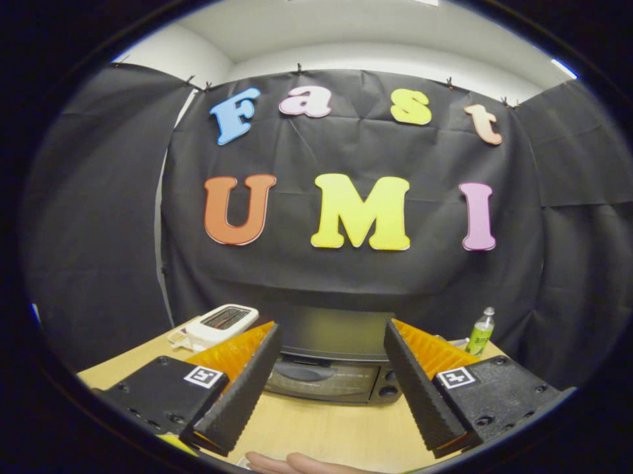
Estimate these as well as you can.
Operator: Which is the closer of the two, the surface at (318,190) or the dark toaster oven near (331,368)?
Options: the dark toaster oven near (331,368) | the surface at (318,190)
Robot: the dark toaster oven near (331,368)
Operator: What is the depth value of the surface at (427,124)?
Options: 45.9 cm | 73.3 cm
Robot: 73.3 cm
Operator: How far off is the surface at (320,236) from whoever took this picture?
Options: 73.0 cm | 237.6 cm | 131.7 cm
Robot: 73.0 cm
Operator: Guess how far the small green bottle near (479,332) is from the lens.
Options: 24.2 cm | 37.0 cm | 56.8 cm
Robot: 37.0 cm
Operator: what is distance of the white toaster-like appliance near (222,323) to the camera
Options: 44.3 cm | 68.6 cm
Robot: 44.3 cm
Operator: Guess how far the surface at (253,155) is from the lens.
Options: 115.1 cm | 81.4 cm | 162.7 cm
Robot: 81.4 cm
